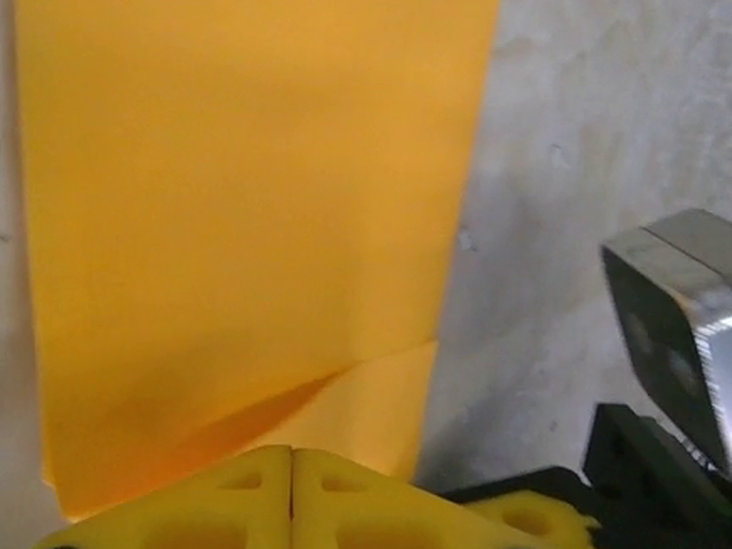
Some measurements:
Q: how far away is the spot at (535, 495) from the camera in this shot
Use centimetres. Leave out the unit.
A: 16.9
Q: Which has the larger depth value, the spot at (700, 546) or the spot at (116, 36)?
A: spot at (700, 546)
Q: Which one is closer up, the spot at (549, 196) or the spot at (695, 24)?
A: spot at (549, 196)
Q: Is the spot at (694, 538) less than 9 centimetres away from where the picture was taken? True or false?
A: false
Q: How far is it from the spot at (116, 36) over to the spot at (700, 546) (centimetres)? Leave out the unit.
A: 14.9
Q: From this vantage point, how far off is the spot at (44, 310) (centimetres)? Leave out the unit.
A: 8.0
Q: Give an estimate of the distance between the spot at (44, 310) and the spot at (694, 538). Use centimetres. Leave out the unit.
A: 13.9
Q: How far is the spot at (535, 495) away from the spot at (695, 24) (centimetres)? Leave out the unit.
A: 21.0
